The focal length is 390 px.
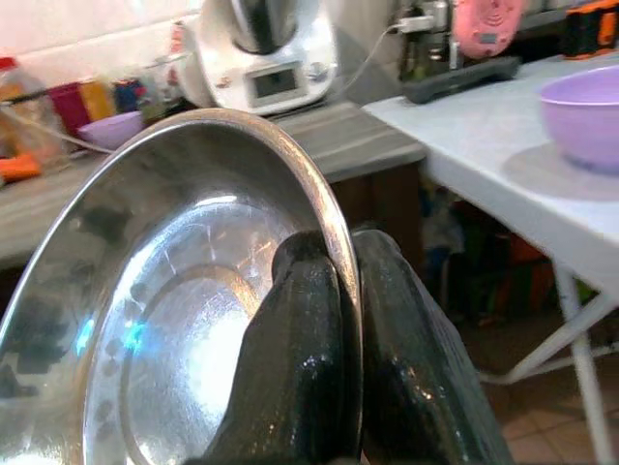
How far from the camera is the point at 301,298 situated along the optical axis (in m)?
0.068

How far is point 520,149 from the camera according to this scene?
0.427 m

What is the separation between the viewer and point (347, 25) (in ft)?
3.335

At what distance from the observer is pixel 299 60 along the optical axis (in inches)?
32.64

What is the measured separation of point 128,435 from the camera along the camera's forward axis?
0.153 meters

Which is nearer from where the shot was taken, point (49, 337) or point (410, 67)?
point (49, 337)

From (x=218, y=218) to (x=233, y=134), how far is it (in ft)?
0.154

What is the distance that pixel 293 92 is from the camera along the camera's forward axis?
2.664 feet

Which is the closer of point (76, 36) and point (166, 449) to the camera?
point (166, 449)

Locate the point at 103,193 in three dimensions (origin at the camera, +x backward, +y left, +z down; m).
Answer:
(-0.160, 0.084, -0.014)

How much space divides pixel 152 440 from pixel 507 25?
831 millimetres

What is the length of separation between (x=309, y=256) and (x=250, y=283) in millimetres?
67

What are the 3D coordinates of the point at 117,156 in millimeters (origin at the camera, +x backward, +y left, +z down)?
(-150, 74, -27)

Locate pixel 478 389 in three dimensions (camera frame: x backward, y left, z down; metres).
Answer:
(-0.060, -0.026, 0.025)

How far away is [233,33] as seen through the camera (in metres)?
0.866

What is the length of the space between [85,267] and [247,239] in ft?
0.256

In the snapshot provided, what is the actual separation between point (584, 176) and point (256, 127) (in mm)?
340

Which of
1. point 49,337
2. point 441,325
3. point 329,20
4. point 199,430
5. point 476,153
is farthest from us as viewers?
point 329,20

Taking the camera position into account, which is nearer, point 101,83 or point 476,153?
point 476,153

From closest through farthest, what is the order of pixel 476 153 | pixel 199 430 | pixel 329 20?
pixel 199 430 → pixel 476 153 → pixel 329 20

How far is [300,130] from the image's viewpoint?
0.701 m

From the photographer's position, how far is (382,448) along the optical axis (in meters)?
0.063

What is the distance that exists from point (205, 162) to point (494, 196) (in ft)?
1.024
